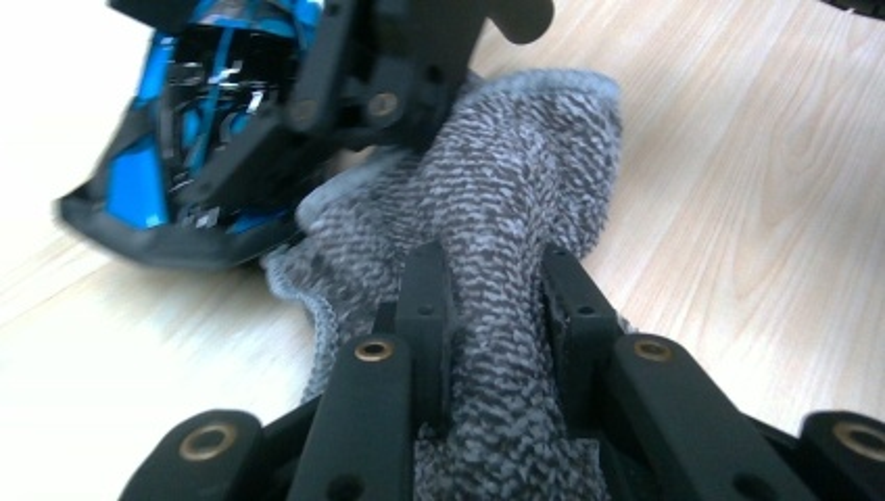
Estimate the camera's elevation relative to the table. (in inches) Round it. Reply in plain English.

The camera is at 6 inches.

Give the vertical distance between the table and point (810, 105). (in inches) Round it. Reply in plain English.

It's 0 inches up.

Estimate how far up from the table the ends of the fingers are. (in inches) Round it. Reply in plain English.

The tips are 2 inches up.

